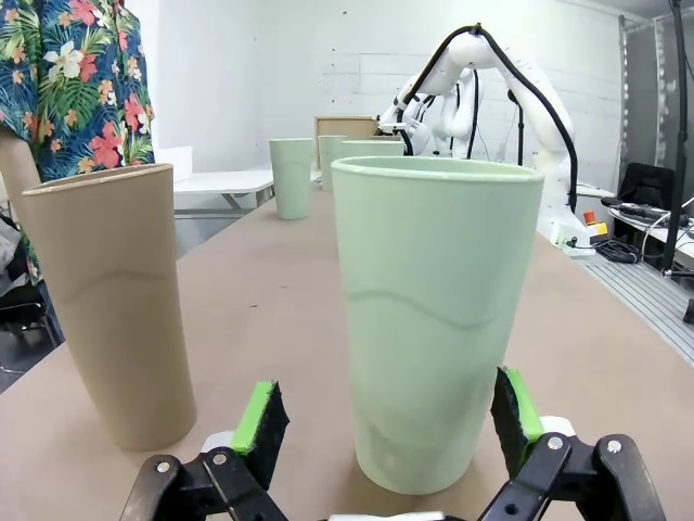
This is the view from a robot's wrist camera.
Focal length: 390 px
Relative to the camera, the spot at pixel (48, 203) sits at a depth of 6 inches.
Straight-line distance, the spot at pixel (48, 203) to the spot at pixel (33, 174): 22 inches.
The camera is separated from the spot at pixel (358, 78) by 135 inches.
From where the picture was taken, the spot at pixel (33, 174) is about 20 inches away.
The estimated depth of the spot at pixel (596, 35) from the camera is 113 inches.
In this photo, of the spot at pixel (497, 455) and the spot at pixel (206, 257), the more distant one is the spot at pixel (206, 257).
